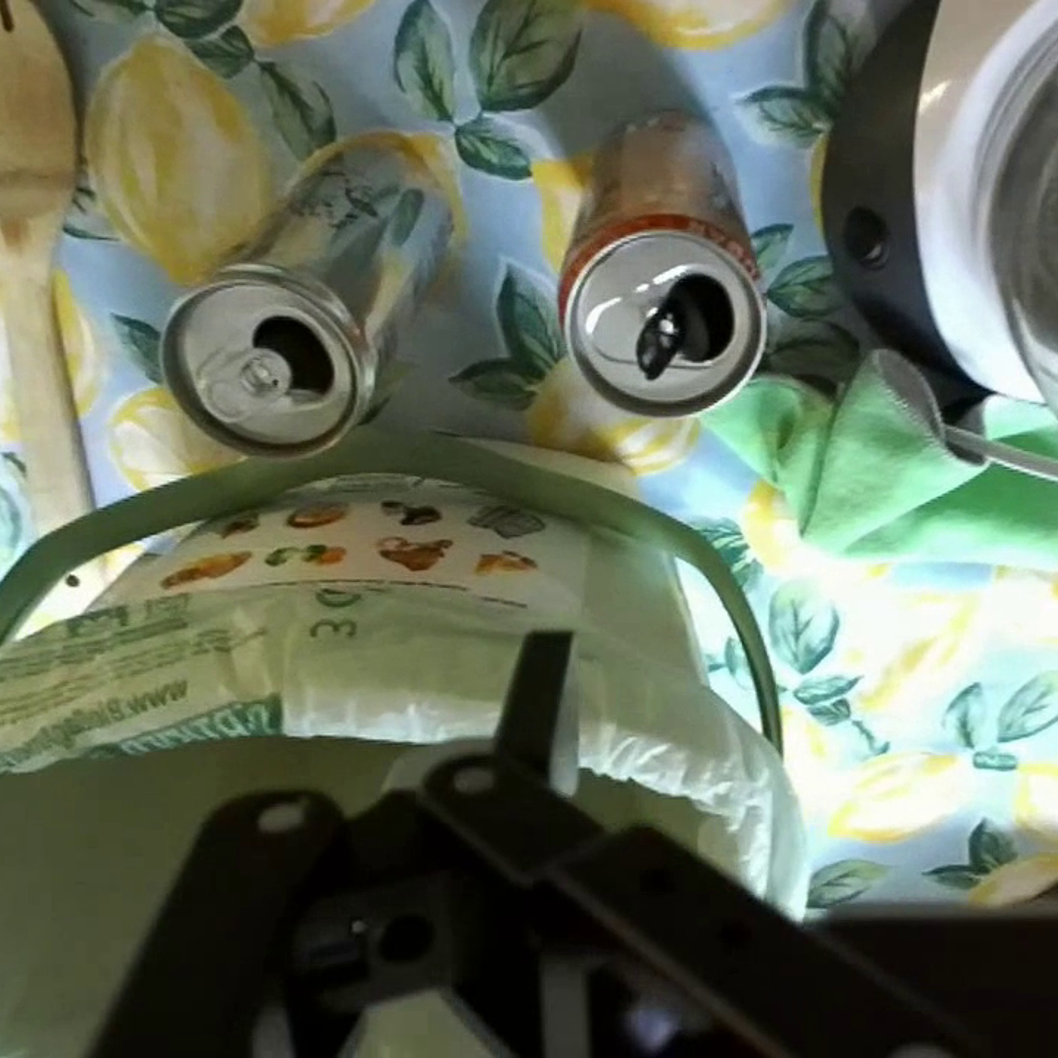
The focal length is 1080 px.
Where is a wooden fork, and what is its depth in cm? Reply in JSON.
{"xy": [2, 175], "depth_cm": 41.8}
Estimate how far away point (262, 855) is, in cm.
10.1
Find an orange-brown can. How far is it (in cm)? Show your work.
Pixel: (663, 265)
Edge pixels: (560, 276), (753, 255)
Span in the image = √((753 - 560)² + (276 - 255)²) = 194 px
Physical span ≈ 5.2 cm
Depth = focal length · physical span / span in the image = 1080 · 5.2 / 194 = 28.9 cm
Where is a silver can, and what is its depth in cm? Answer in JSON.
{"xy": [310, 315], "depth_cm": 29.3}
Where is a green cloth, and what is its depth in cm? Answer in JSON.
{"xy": [900, 472], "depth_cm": 43.2}
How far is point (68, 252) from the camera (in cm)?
43.9
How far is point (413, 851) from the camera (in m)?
0.112
